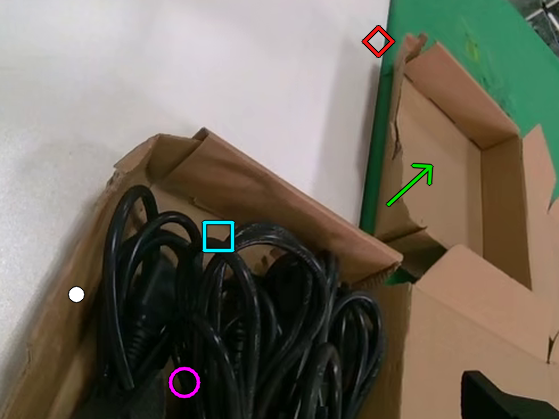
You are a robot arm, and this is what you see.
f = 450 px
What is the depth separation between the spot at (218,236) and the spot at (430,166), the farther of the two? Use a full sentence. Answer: The spot at (430,166) is more remote from the camera than the spot at (218,236) by 19.5 centimeters.
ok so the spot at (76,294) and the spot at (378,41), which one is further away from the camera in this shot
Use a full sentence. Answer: Ranking the spot at (76,294) and the spot at (378,41) by depth, the farther comes out as the spot at (378,41).
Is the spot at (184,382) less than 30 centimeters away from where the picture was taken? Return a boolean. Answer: true
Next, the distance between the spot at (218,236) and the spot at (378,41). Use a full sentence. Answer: The segment joining the spot at (218,236) and the spot at (378,41) has a length of 34.7 centimeters.
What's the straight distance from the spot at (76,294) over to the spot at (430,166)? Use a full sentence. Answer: Measured point to point, the spot at (76,294) and the spot at (430,166) are 38.9 centimeters apart.
